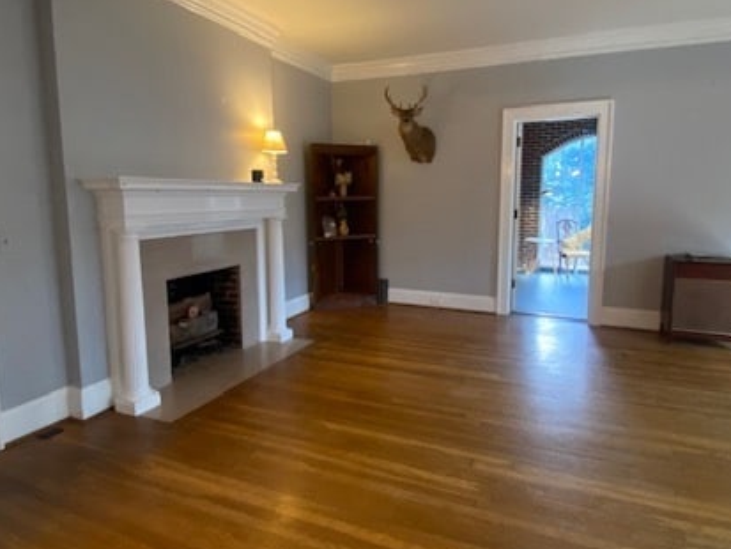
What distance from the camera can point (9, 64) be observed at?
8.14 ft

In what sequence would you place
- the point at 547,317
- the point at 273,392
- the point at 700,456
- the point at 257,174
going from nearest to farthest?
the point at 700,456
the point at 273,392
the point at 257,174
the point at 547,317

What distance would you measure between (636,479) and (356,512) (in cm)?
129

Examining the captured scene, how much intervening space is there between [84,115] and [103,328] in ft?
4.09

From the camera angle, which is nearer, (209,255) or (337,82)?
(209,255)

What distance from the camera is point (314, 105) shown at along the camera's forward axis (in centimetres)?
516

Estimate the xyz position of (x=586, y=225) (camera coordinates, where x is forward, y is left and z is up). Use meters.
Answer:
(8.01, -3.86, 0.87)

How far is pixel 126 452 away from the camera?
2.53 metres

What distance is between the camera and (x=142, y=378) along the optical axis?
297cm

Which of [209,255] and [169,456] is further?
[209,255]

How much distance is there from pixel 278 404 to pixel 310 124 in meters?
3.24

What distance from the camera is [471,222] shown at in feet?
16.5

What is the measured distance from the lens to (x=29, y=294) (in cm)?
269

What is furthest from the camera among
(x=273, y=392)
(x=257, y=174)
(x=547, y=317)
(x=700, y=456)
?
(x=547, y=317)

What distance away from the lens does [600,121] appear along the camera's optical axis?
4317 millimetres

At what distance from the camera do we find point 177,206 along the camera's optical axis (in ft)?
9.96

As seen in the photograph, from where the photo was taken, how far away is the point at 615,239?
441 cm

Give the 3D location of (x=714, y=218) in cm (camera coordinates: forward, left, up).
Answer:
(404, -312, 51)

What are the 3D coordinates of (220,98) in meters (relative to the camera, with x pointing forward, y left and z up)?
(3.71, 1.13, 1.40)

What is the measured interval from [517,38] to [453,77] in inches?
29.9

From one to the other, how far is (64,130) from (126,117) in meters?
0.41

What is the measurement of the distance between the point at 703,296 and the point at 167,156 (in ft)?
14.2

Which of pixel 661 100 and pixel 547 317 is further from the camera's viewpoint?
pixel 547 317
